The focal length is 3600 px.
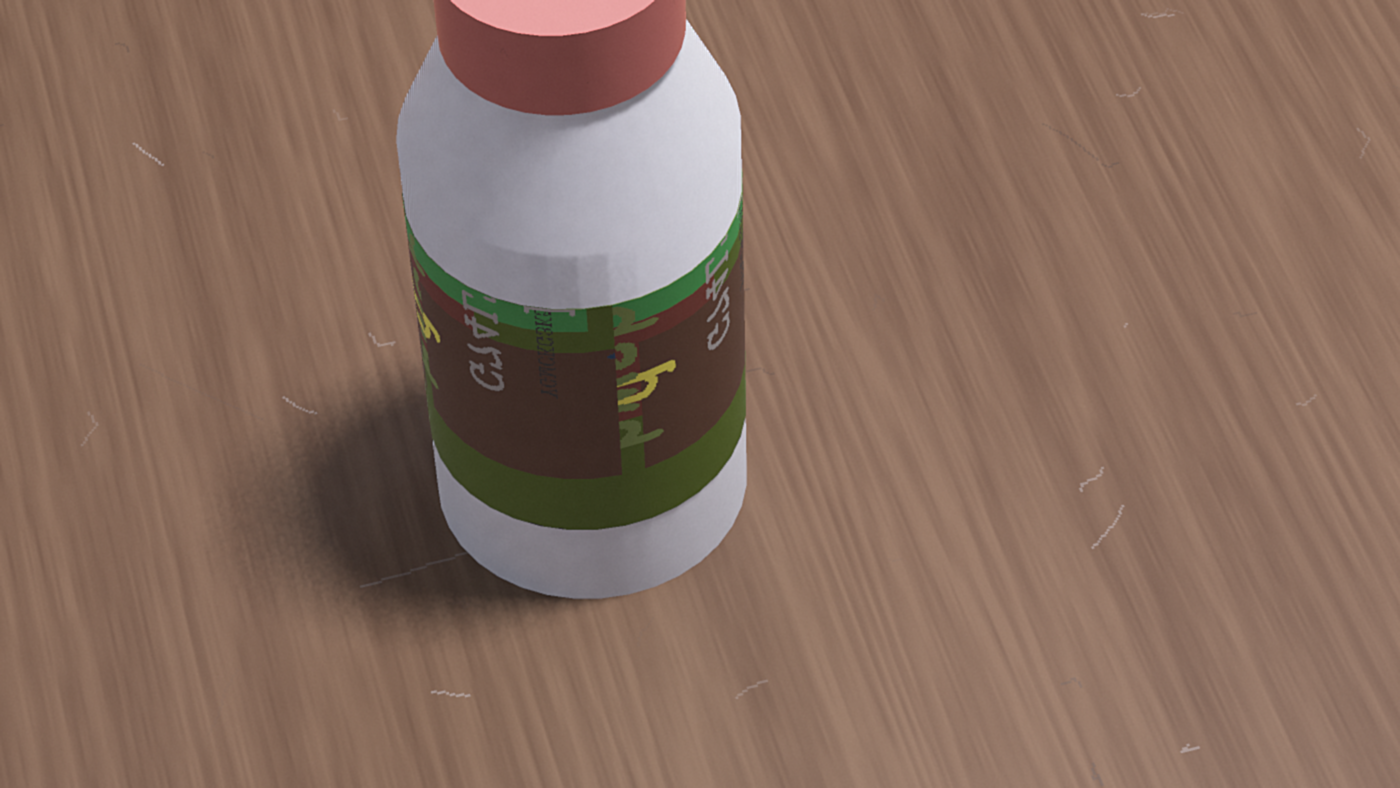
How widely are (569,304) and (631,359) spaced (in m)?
0.014

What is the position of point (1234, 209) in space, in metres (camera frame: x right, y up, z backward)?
(0.079, 0.027, -0.529)

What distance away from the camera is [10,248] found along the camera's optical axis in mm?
529

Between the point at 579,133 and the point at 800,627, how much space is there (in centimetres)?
8.7

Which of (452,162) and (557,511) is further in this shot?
(557,511)

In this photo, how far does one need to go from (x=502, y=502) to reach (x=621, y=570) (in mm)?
20

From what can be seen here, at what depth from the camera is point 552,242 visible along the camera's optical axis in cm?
43.2

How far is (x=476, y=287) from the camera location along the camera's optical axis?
442mm

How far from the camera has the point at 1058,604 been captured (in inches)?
19.00

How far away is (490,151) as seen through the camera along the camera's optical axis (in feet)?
1.408

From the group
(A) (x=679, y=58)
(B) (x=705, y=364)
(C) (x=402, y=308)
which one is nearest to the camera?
(A) (x=679, y=58)

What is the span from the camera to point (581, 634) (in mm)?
481

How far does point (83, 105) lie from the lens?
54.8 centimetres

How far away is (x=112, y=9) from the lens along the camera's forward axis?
0.561 m

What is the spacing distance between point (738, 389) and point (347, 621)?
62mm

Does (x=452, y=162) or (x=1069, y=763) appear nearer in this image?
(x=452, y=162)

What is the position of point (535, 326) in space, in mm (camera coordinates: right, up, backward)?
(-20, 8, -443)
